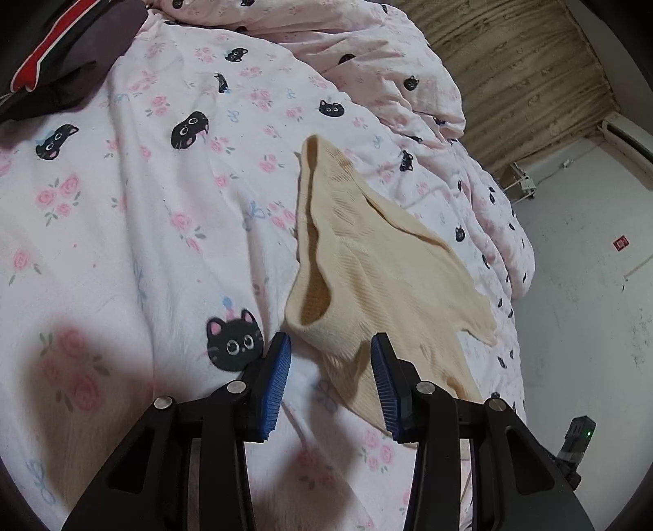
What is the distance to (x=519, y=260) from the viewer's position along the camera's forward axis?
56.3 centimetres

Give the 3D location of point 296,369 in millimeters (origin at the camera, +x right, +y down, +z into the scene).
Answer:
(-15, 44, 112)

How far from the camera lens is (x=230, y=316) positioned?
0.100 m

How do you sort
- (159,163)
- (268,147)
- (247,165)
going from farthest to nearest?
(268,147), (247,165), (159,163)

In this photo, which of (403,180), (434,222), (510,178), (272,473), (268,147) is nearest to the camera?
(272,473)

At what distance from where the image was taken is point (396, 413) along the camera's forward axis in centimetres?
7.0

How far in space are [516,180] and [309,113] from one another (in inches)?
83.51

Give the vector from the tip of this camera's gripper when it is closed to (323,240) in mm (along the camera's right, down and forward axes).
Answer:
(-2, -57, 30)

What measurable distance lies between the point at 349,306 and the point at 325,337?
26 millimetres

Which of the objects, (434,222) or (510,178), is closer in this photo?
(434,222)

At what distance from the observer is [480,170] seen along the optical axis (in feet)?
2.337

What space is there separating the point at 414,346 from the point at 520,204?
2.228m

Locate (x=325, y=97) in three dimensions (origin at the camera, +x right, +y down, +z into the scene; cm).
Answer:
(-0.2, -21.9, 25.2)

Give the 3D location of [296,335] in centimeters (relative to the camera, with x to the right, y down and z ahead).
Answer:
(-1.5, 2.9, 12.0)

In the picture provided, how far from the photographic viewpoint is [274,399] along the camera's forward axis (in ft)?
0.269

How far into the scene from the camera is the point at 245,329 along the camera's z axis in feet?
0.338

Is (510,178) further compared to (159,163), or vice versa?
(510,178)

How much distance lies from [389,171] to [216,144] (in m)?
0.211

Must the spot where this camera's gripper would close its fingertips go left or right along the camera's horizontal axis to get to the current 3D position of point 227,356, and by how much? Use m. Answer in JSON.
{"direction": "left", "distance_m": 0.040}

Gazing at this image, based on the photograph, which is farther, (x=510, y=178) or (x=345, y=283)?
(x=510, y=178)

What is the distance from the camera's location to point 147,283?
0.079 metres

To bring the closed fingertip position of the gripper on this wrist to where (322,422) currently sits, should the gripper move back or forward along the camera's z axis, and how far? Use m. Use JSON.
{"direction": "back", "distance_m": 0.024}

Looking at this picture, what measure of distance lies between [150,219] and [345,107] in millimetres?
273

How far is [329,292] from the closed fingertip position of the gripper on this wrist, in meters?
0.026

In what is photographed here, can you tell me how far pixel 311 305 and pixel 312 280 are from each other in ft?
0.055

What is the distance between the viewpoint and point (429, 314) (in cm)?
20.7

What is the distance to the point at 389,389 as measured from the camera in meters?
0.082
